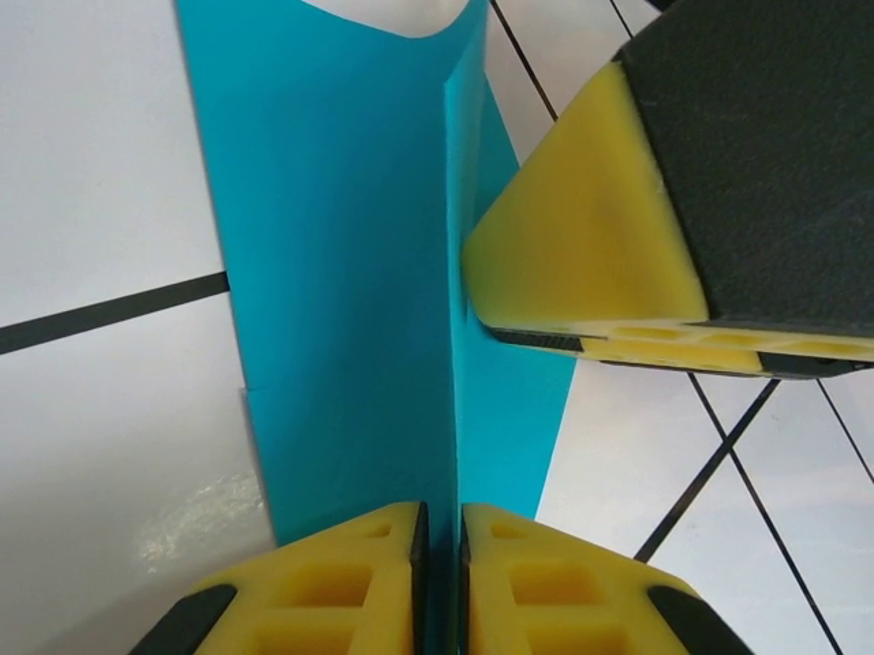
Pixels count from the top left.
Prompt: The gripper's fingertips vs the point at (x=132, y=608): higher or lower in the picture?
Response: higher

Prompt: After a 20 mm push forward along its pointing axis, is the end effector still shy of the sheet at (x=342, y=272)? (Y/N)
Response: Y

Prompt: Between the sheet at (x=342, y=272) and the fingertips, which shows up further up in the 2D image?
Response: the sheet at (x=342, y=272)

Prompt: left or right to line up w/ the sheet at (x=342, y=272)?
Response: left

